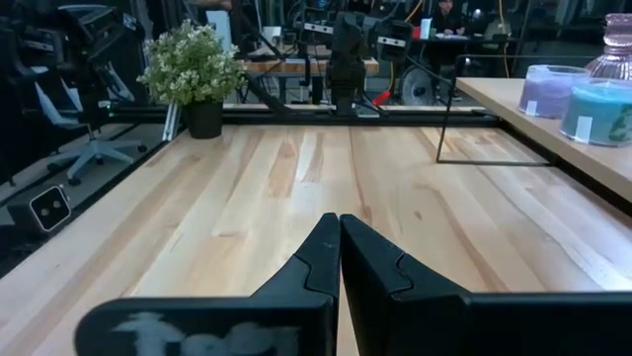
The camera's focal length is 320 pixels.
30 centimetres wide hole, the plant located at (194, 72) pass or not yes
At what distance from the camera does the plant located at (194, 72) appear (cm)? about 56.9 centimetres
How much distance separates the camera from the purple candle located at (545, 98) (cm)? about 30.5 centimetres
